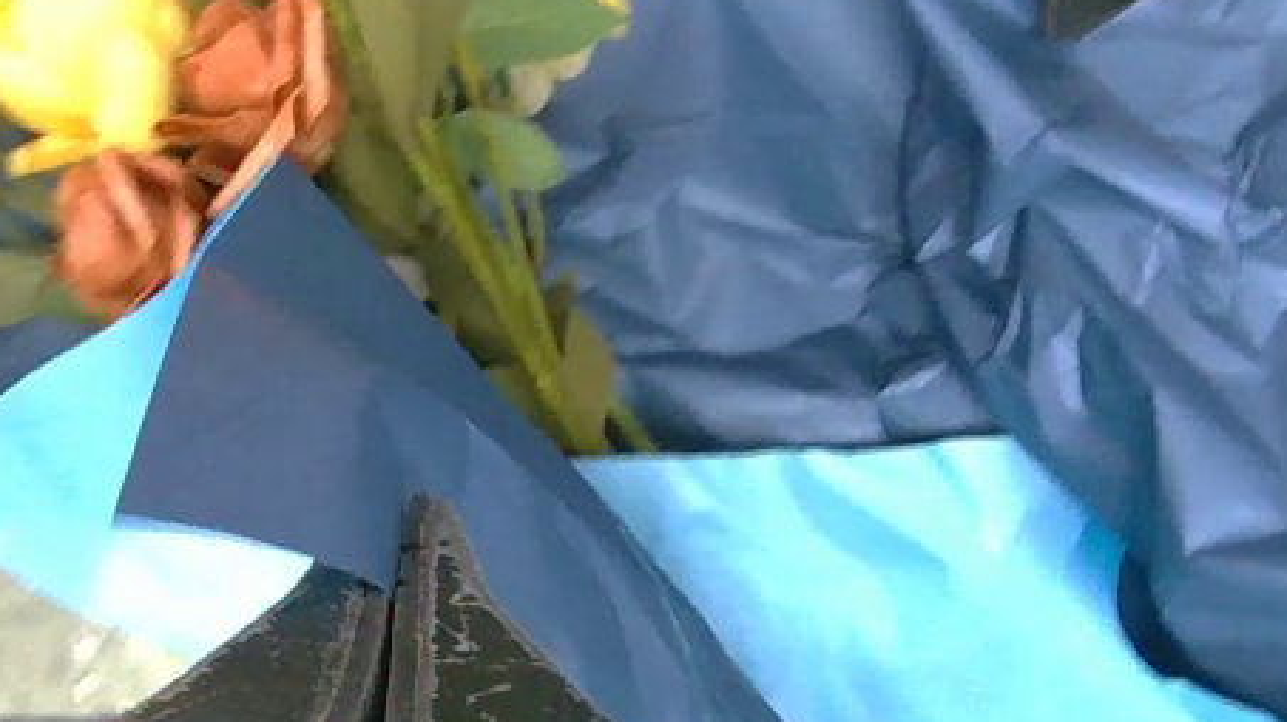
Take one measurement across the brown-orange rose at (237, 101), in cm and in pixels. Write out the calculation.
Actual size ≈ 4.0 cm
Opposite edges: (168, 118), (337, 79)
Size in pixels = √((337 - 168)² + (118 - 79)²) = 173 px
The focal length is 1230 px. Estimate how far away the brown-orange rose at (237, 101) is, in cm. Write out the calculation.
Distance = focal length × actual size / size in pixels = 1230 × 4.0 / 173 = 28.4 cm
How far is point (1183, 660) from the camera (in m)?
0.29
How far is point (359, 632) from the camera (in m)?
0.10
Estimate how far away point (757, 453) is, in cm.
34.0
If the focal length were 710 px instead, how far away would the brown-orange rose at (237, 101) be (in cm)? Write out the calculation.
Distance = focal length × actual size / size in pixels = 710 × 4.0 / 173 = 16.4 cm
